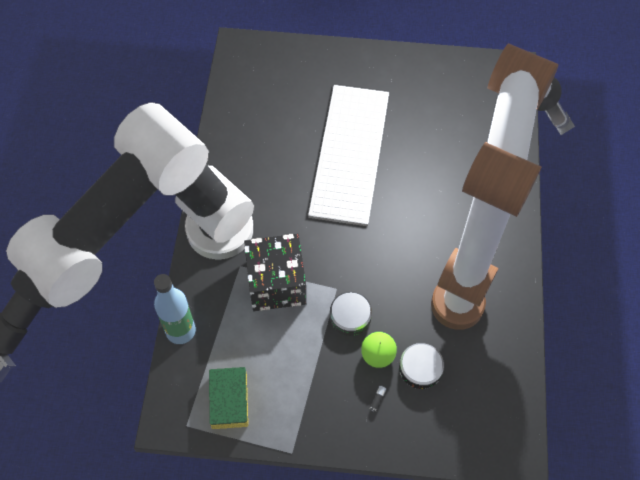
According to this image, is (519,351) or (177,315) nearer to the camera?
(177,315)

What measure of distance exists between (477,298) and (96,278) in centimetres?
69.3

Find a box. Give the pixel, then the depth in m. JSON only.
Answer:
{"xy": [275, 272], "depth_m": 1.657}

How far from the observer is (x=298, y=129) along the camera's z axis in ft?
6.35

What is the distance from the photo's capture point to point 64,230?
139.8cm

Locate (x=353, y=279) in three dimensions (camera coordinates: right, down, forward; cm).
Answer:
(7.0, 8.3, 175.7)

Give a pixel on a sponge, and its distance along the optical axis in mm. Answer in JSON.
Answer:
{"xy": [228, 398], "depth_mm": 1597}

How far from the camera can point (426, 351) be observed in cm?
164.6

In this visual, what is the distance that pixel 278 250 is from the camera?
1.68m

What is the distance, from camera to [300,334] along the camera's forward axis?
169.7 cm

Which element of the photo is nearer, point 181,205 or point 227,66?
point 181,205

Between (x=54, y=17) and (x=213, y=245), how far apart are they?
1572 mm

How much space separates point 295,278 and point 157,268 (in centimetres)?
92.4

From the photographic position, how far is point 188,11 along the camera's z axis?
2.94 metres

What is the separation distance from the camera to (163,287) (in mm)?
1492

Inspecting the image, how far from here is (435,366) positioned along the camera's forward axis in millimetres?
1631

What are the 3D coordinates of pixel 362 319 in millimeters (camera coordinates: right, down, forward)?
(85, 158, 1675)

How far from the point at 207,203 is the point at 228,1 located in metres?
1.57

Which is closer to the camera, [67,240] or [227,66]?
[67,240]
